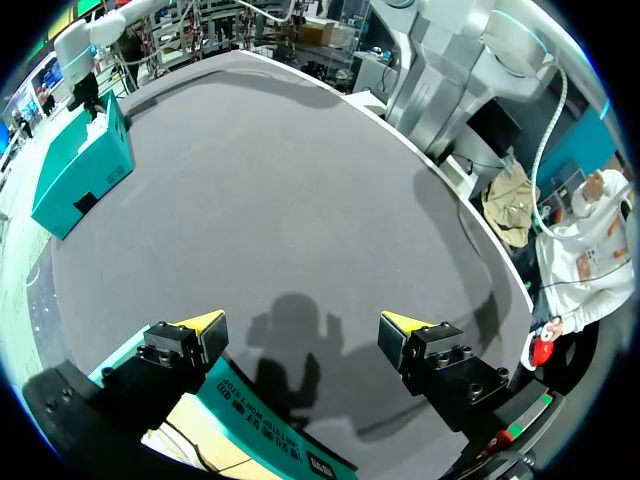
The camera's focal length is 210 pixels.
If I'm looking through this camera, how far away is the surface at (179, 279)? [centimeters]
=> 28.4 centimeters
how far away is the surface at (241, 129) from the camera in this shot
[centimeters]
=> 42.8 centimeters
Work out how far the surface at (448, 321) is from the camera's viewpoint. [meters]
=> 0.323 meters
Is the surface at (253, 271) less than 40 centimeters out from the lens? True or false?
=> true
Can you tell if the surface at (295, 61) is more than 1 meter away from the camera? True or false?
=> true
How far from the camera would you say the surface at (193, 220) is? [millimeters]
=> 326 millimeters
